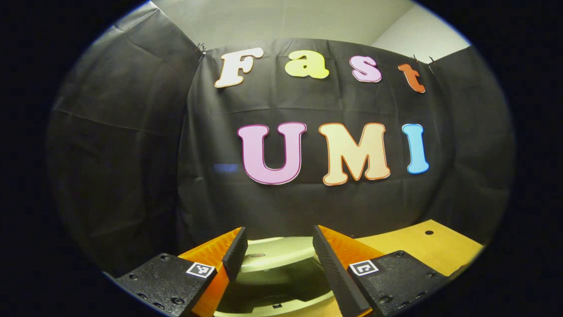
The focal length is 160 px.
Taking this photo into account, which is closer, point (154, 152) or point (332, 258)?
point (332, 258)

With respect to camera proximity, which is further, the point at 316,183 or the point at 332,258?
the point at 316,183

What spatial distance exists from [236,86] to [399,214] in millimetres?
1092

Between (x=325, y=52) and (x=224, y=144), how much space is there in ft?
2.564

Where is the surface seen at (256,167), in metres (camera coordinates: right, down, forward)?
(-0.105, 0.042, 0.653)

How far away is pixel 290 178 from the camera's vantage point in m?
0.636

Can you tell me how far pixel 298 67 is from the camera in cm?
66.4

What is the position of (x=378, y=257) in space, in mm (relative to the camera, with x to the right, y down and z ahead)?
(62, 71, 66)

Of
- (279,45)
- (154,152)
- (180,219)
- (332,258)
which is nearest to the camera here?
(332,258)

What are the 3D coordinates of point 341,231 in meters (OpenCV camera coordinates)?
(0.280, 0.388, 0.623)

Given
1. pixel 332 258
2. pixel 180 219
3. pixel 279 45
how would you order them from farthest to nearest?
pixel 279 45 > pixel 180 219 > pixel 332 258

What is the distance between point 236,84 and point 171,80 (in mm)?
335

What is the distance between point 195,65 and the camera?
26.73 inches

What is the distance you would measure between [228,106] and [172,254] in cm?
86.2

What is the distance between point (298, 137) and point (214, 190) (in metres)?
0.472

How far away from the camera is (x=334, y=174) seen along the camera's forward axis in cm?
62.5

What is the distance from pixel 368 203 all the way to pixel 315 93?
618mm

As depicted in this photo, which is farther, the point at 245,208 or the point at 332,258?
the point at 245,208

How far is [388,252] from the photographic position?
1.373 ft

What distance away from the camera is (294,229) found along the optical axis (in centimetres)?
63.9

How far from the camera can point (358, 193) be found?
61.8 centimetres

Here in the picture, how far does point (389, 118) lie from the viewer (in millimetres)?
610

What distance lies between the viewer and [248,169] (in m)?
0.660
